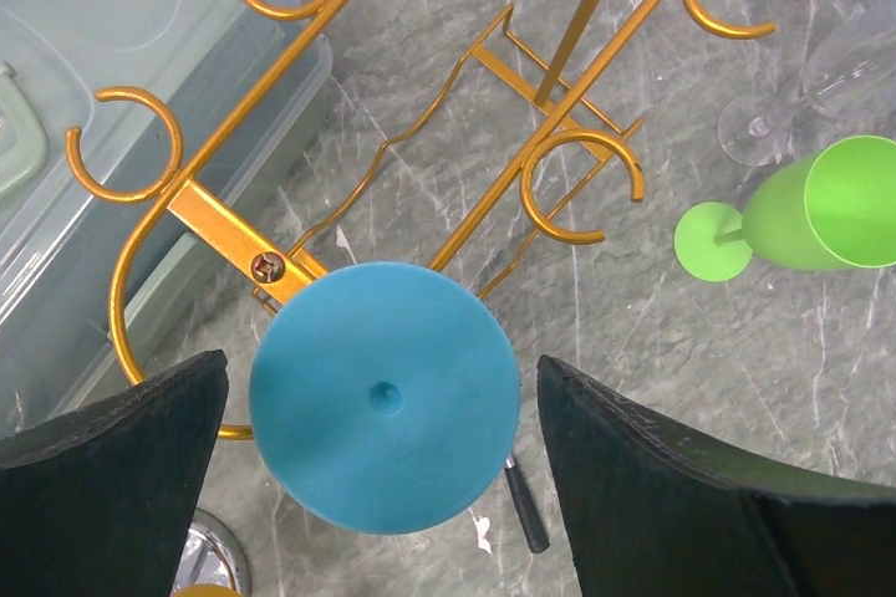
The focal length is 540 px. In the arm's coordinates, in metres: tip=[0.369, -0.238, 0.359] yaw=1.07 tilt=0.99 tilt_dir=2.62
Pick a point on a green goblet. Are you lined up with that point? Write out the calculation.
Green goblet: pixel (836, 214)
Where the gripper would land, going straight down: (379, 364)
Error right in the image ≈ 0.332 m
Error up in the image ≈ 0.111 m
Image right, in the arm's axes = (cos(yaw), sin(yaw)) = (cos(1.07), sin(1.07)) = (0.480, 0.877)
Image up, in the arm's axes = (-sin(yaw), cos(yaw)) = (-0.877, 0.480)
Move = error right · image right + error up · image up = 0.332 · (0.480, 0.877) + 0.111 · (-0.877, 0.480) = (0.062, 0.344) m
Goal = tip + move = (0.369, -0.238) + (0.062, 0.344) = (0.431, 0.106) m
Length of the move = √(0.062² + 0.344²) = 0.350 m
Lined up (within 0.02 m)? 0.350 ≥ 0.02, so no
